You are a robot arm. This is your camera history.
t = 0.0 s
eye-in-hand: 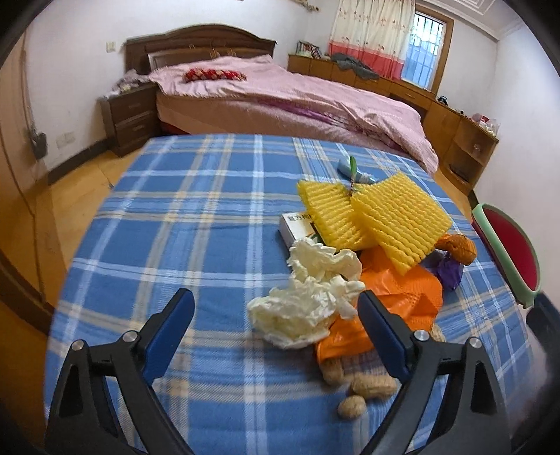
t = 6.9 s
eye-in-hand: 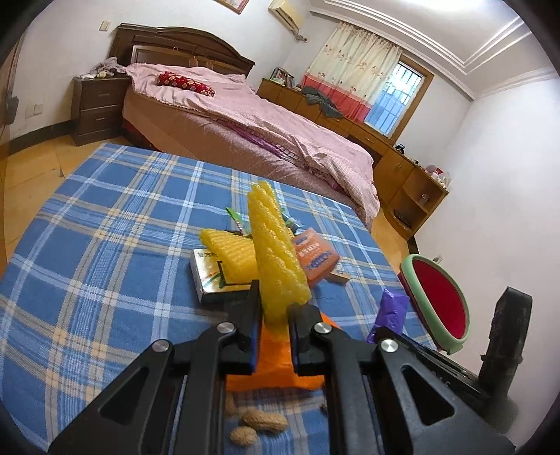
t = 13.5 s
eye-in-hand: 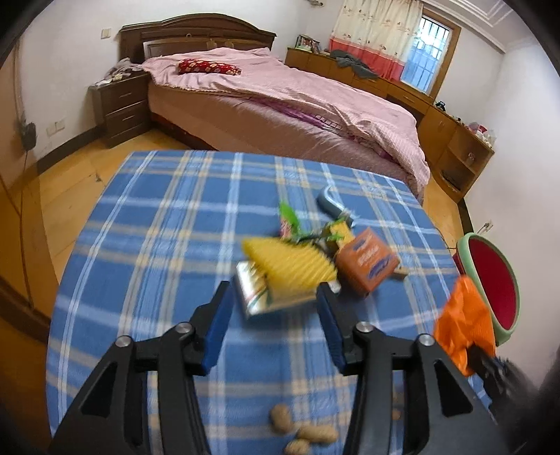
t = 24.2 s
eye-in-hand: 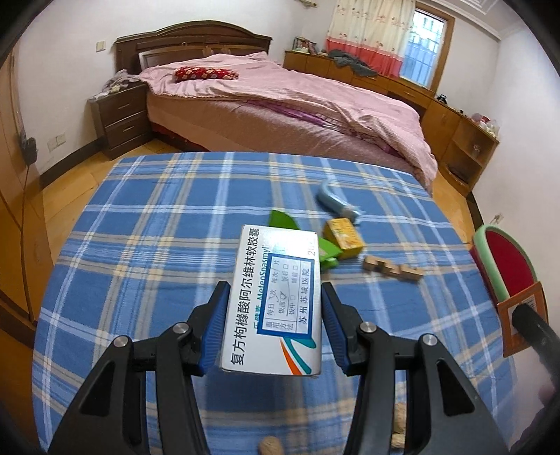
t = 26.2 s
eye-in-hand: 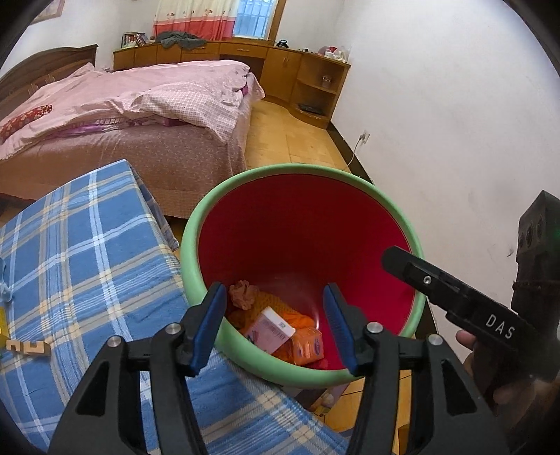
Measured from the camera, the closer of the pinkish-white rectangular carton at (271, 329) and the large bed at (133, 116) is the pinkish-white rectangular carton.
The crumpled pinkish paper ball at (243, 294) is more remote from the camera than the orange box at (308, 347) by 75 mm.
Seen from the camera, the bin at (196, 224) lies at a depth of 168 mm.
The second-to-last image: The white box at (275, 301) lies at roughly 108 mm from the camera.
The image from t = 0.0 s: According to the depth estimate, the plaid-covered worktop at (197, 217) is 200 mm from the camera.
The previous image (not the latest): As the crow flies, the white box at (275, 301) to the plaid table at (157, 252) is 133 mm.
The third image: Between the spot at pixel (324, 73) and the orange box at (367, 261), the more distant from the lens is the spot at pixel (324, 73).
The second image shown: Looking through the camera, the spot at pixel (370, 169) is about 1531 mm away.
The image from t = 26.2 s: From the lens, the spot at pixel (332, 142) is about 1934 mm away.
